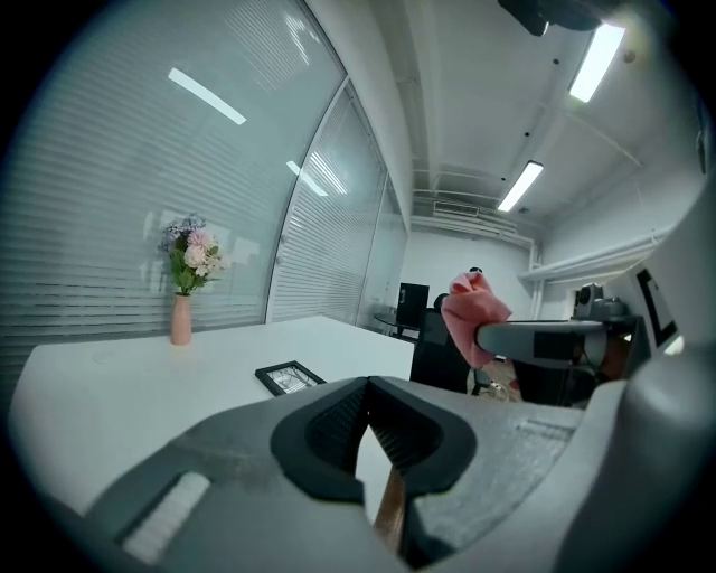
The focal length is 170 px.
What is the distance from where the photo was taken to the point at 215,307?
0.458 meters

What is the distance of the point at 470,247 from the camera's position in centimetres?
325.0

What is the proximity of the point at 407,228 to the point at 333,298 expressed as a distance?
2.671 meters

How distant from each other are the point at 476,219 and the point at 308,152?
3480 millimetres

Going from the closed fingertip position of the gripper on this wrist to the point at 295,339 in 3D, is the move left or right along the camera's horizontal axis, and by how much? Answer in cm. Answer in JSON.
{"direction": "left", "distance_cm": 24.4}

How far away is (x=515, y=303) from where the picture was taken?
291.1cm

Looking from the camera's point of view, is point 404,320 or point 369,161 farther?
point 404,320

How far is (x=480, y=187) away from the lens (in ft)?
8.040

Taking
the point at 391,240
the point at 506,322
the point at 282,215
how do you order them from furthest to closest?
the point at 391,240, the point at 282,215, the point at 506,322

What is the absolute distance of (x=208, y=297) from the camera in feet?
1.419

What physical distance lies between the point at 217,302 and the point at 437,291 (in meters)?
3.594

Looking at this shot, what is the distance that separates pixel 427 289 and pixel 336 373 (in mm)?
1657

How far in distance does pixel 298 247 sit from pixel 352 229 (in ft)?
1.925

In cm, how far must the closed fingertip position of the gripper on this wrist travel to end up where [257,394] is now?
29.4

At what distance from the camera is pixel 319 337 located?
65.6 cm

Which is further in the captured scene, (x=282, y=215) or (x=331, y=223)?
(x=331, y=223)

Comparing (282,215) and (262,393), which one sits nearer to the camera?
(262,393)

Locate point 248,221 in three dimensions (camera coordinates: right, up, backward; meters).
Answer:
(-0.398, 0.239, -0.510)

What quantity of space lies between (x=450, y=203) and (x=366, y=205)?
2.554 meters

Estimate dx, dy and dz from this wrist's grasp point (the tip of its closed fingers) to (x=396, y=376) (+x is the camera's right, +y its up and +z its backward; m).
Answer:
(0.099, -0.213, -0.358)

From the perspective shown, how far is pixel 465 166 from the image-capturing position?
6.991 ft

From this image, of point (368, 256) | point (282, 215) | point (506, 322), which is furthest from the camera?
point (368, 256)

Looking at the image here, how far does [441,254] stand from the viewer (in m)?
3.406

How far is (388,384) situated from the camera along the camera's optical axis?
0.092 meters

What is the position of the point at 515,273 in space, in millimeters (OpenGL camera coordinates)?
(3385, 323, -2942)

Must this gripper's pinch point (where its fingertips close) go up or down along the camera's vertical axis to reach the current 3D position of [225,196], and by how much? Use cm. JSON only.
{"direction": "up", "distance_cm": 34.2}

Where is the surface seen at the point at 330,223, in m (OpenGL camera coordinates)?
(-0.184, 0.392, -0.966)
